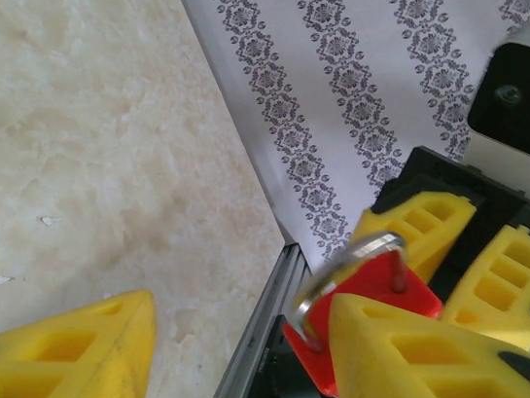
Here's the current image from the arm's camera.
Input: left or right for the red padlock
Output: right
Input: Along the approach direction, how far must the gripper still advance to reach the red padlock (inches)? Number only.
Output: 0.5
